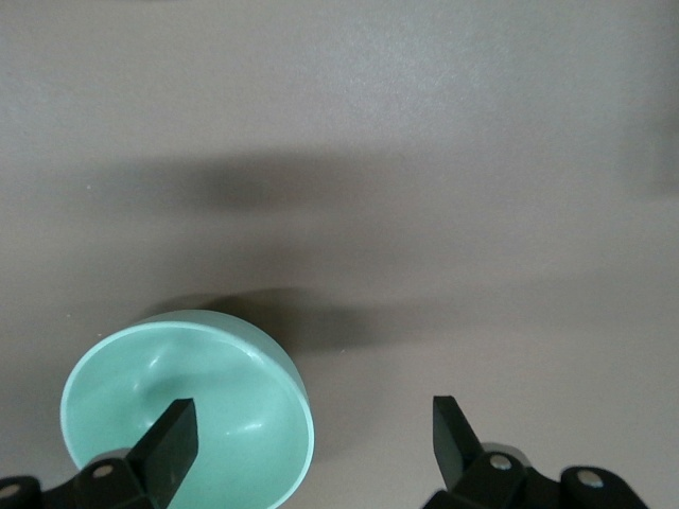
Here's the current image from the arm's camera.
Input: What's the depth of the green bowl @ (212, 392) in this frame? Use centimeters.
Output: ~26.1 cm
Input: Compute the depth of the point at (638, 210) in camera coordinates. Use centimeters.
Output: ~23.0 cm
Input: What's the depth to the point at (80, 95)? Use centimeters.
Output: ~21.3 cm
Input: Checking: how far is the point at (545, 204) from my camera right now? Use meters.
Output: ~0.229 m
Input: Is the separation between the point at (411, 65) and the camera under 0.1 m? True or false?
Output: False
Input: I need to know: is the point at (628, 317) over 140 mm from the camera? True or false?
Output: True
